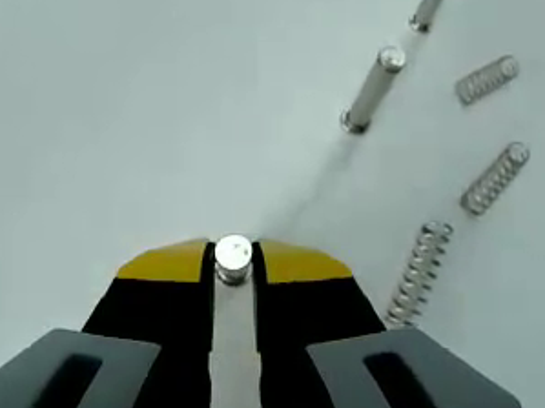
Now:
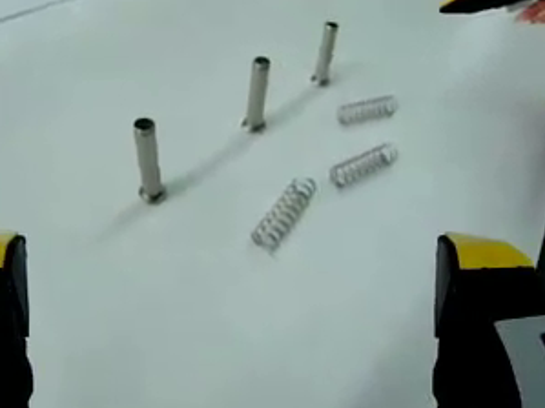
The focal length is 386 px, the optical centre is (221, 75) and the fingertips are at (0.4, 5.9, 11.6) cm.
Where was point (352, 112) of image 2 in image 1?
[471, 86]
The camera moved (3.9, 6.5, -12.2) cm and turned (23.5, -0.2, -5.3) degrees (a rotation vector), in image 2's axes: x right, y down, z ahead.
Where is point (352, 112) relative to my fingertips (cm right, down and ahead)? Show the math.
Same point in image 1: (471, 86)
Lens distortion: noticeable, but triangulation still works here
Corrected for the turn = (471, 86) rotated by (-23.5, 0.2, 5.3) degrees = (493, 284)
Parallax in y = 284 - 112 = 172 px
Pixels from centre = 284 - 75 = 209 px
Depth = (focal length * move down - pixels from centre * move ahead) / parallax = (386 * 6.5 - 209 * (-12.2)) / 172 = (2509 - (-2549.8)) / 172 = 5058.8 / 172 = 29.4 cm
Right of the camera: about 10.5 cm
Down from the camera: about 2.9 cm
Offset = (right, down, depth) - fingertips = (10.5, 2.9, 29.4) - (0.4, 5.9, 11.6) = (10.1, -3.0, 17.8) cm
Between the fingers? no
